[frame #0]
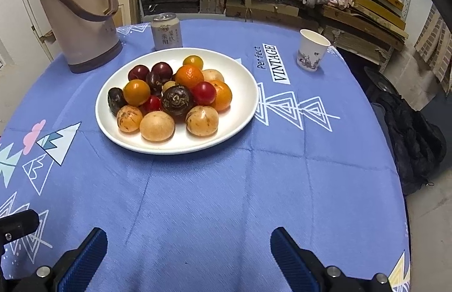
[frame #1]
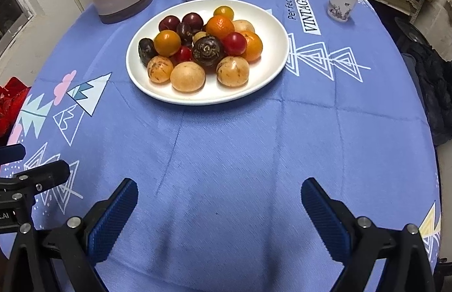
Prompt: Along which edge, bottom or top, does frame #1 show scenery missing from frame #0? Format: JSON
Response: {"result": "bottom"}

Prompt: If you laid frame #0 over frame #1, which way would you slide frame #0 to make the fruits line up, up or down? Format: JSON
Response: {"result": "up"}

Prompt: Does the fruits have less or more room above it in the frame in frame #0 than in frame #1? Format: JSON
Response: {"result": "more"}

